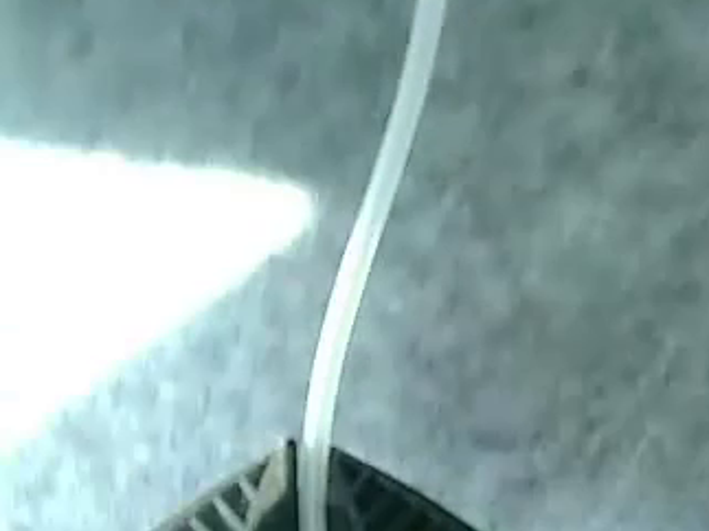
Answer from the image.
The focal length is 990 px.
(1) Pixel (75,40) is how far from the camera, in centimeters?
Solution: 14.5 centimeters
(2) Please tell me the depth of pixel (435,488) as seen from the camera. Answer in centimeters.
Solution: 17.9 centimeters
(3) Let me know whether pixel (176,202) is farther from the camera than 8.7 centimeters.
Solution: yes
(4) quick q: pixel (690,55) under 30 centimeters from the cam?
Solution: yes
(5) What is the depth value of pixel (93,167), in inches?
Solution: 6.0 inches
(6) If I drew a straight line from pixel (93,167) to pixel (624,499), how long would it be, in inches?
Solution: 4.2 inches
